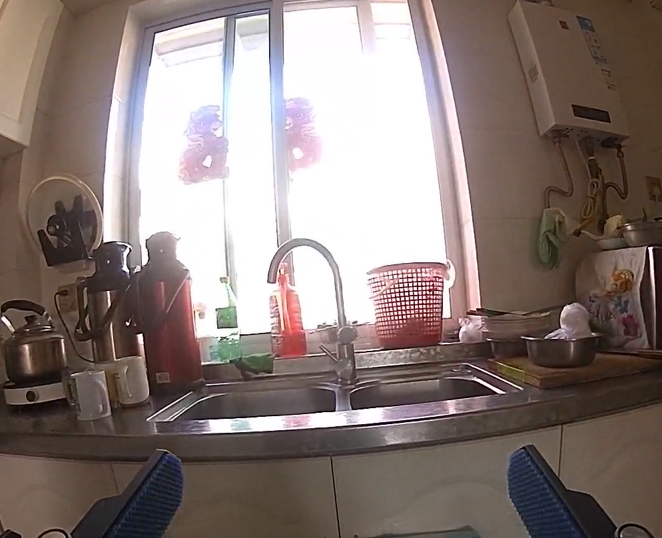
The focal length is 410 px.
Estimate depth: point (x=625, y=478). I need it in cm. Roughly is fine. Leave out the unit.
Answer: 58
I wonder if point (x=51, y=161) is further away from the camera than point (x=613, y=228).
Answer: yes
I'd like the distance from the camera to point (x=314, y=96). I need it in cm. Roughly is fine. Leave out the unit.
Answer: 137
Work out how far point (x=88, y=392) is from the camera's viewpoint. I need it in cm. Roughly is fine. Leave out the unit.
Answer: 71
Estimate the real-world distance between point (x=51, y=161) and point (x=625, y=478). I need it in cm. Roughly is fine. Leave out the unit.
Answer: 188
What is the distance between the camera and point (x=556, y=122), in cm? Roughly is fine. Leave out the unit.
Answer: 107
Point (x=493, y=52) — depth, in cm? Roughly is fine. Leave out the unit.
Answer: 121
